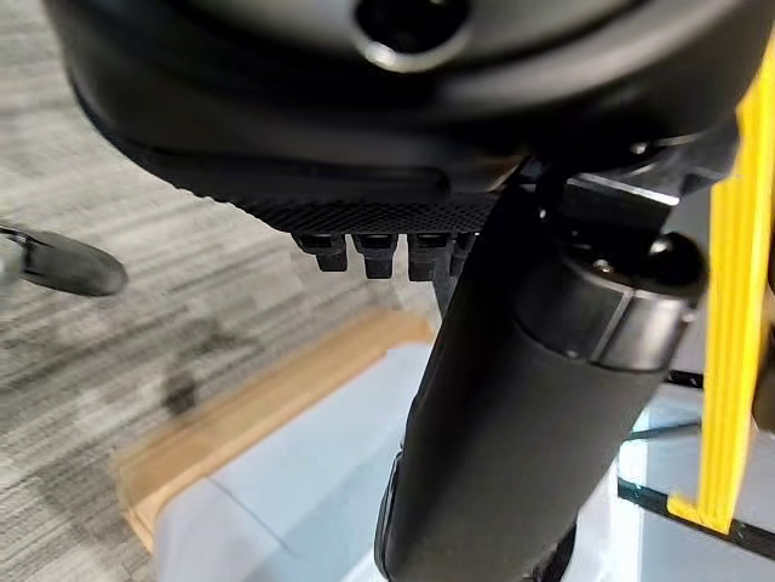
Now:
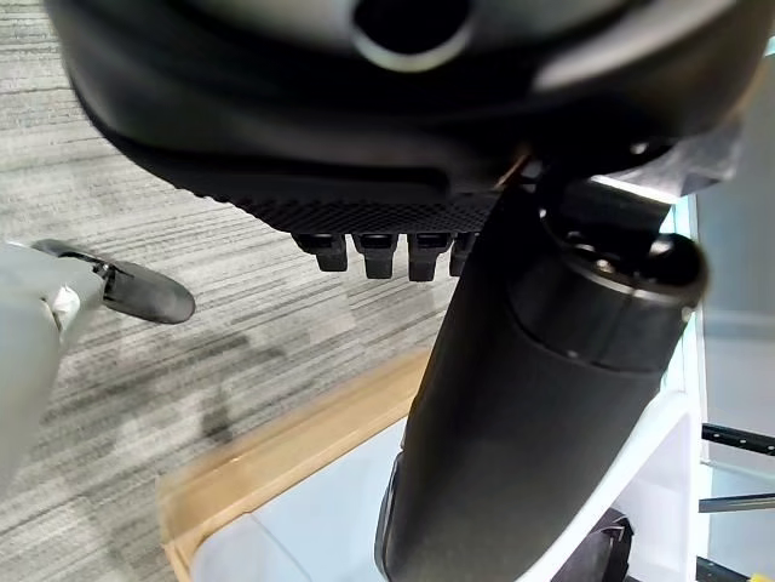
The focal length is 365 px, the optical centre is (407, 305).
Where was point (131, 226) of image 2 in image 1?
[47, 196]
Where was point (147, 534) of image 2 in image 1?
[108, 506]
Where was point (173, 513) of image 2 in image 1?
[131, 483]
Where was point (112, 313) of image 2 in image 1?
[36, 288]
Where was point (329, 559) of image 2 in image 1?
[283, 506]
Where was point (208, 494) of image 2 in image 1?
[164, 462]
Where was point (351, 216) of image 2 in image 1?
on the gripper
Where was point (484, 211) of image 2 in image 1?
on the gripper
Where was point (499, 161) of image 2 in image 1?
on the gripper
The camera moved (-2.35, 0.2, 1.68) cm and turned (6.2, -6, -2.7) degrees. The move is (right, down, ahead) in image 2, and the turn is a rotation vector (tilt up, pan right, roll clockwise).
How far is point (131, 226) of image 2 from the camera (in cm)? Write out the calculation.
In image 1: (47, 196)
Lens distortion: small
Corrected for the turn = (47, 196) rotated by (-6.2, 6, 2.7) degrees = (127, 231)
Shift in y = 231 − 226 = 5 px, too small to triangulate
Estimated depth ≈ 48.9 cm
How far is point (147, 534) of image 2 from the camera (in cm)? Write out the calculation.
In image 1: (108, 506)
Lens distortion: small
Corrected for the turn = (108, 506) rotated by (-6.2, 6, 2.7) degrees = (141, 528)
Shift in x = 141 − 147 = -6 px, too small to triangulate
Estimated depth ≈ 51.4 cm
